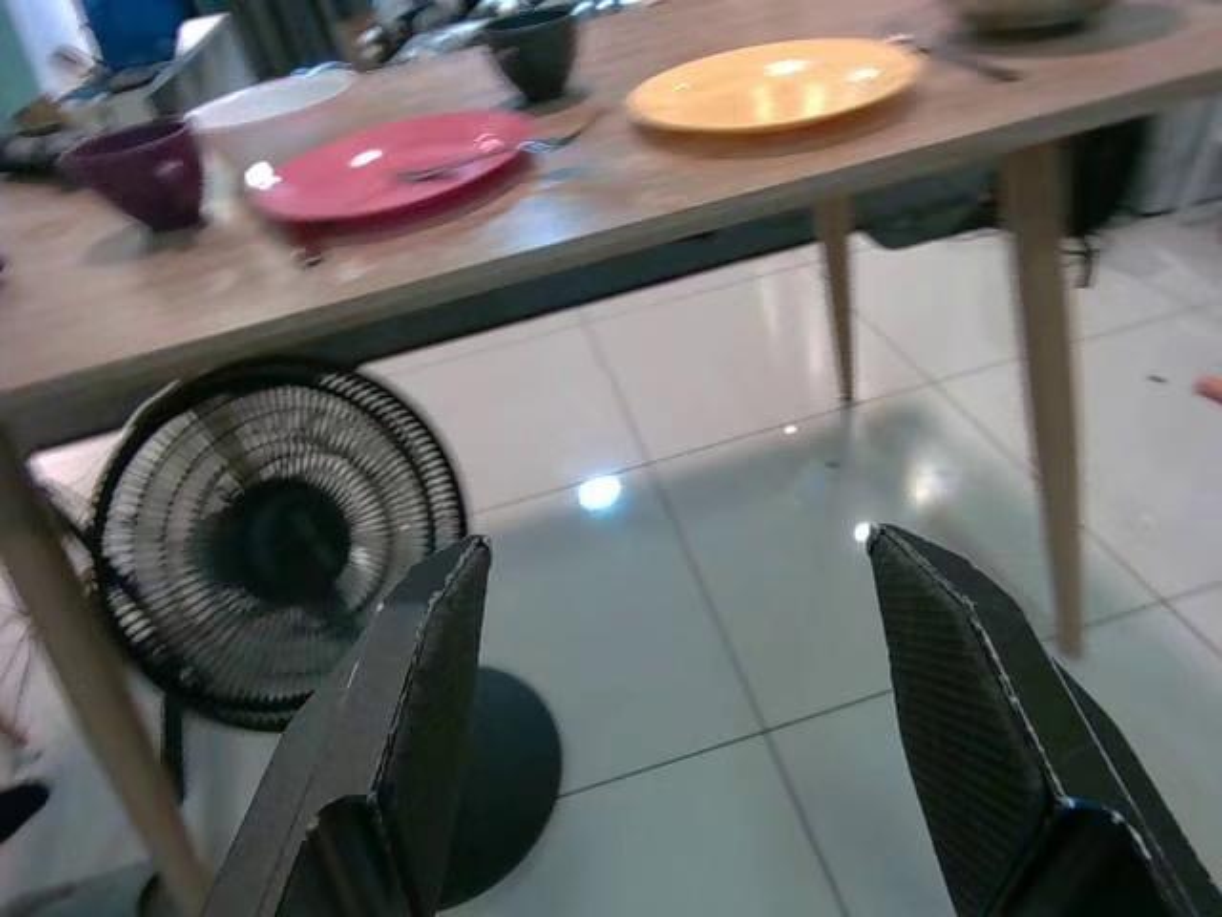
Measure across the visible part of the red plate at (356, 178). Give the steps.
Actual size ≈ 21.6 cm
Opposite edges: (257, 205), (529, 133)
Size in the image = √((529 - 257)² + (205 - 133)²) = 281 px
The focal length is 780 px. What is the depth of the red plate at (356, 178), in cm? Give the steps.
Depth = focal length · actual size / size in the image = 780 · 21.6 / 281 = 60.0 cm
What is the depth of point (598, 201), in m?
0.530
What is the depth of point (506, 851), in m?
0.924
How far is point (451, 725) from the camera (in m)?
0.087
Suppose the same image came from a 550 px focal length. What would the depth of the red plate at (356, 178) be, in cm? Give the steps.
Depth = focal length · actual size / size in the image = 550 · 21.6 / 281 = 42.3 cm
